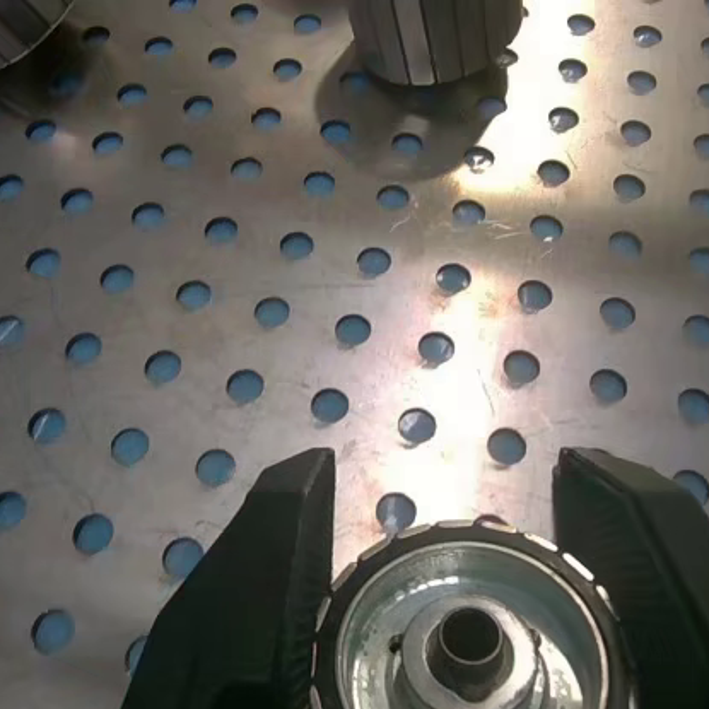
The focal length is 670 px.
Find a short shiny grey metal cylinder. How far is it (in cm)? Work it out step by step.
Position in the image: (412, 41)
Edge pixels: (356, 42), (509, 42)
Size in pixels = 509 − 356 = 153 px
Real size ≈ 4.0 cm
Distance from the camera = focal length × real size / size in pixels = 670 × 4.0 / 153 = 17.5 cm
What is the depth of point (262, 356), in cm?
14.9
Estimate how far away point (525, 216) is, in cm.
16.1
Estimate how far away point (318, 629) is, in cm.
8.2
